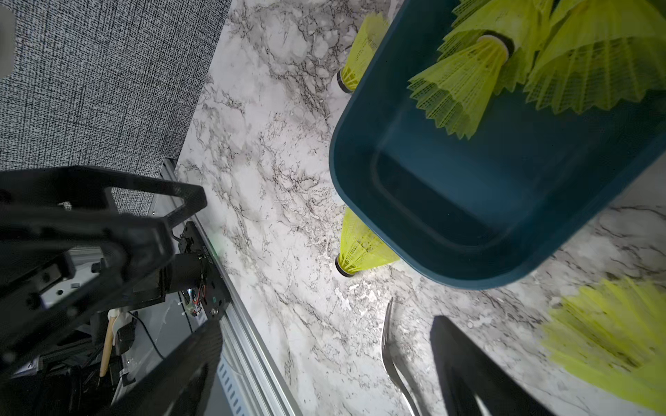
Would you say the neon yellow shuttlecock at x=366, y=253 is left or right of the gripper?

right

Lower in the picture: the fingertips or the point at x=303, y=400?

the point at x=303, y=400

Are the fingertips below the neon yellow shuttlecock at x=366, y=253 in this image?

yes

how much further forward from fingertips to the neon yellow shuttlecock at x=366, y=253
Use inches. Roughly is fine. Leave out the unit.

4

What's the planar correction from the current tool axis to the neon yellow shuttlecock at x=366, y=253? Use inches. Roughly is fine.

1 to the right, 2 down

